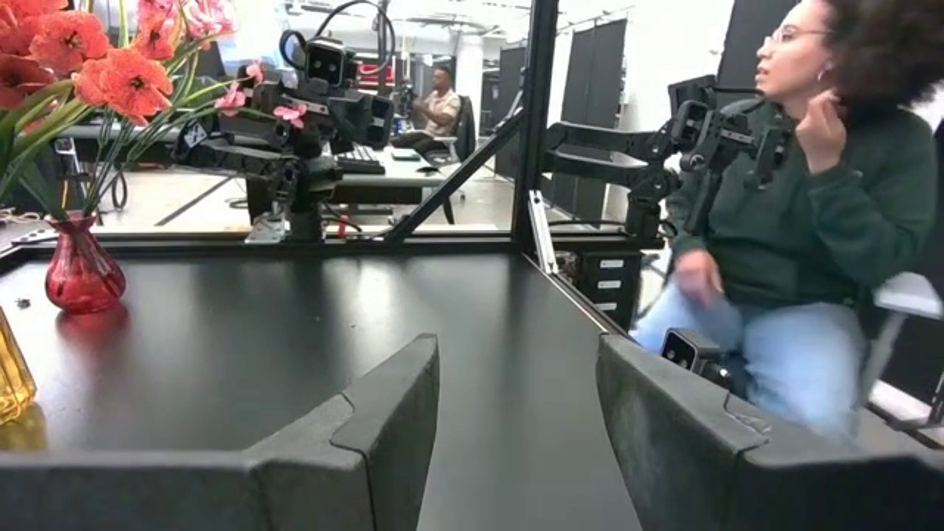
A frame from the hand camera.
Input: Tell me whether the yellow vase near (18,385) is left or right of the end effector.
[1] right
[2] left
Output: 2
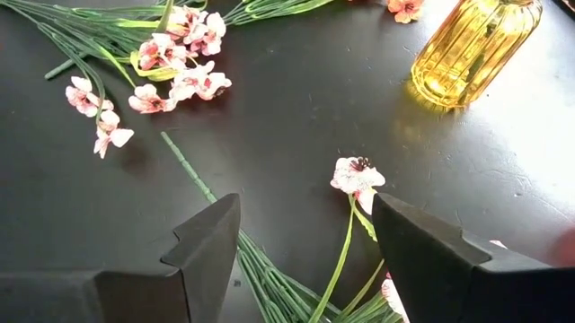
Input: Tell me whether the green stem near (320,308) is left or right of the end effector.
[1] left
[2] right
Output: 2
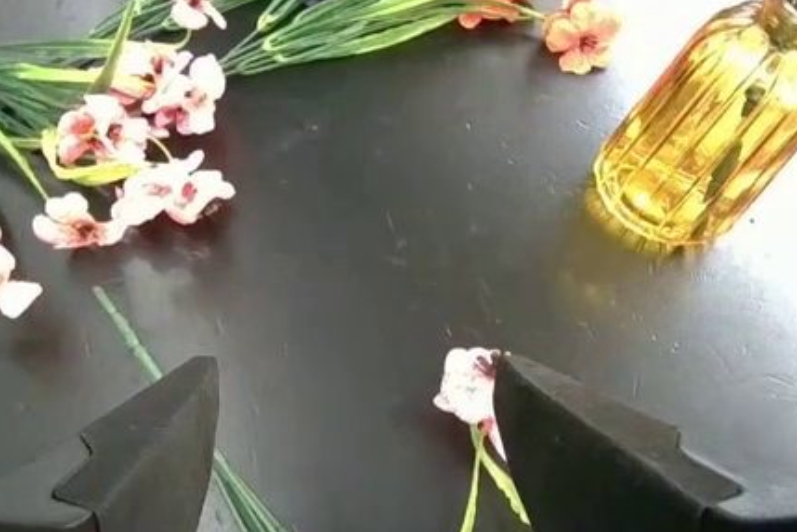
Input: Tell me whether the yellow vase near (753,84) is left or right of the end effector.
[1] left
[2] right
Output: 2
